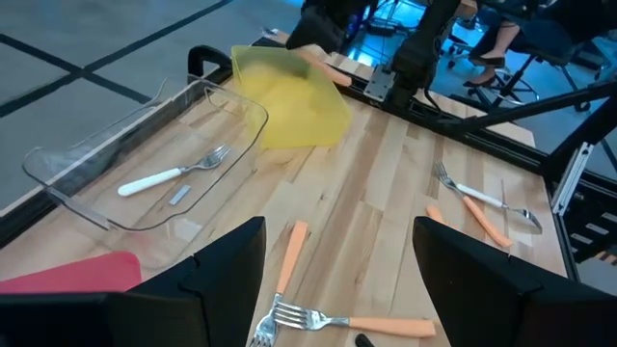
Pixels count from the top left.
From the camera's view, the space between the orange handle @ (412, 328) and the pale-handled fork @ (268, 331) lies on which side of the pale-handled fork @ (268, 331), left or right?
right
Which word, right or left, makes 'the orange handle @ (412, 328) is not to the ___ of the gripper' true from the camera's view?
left
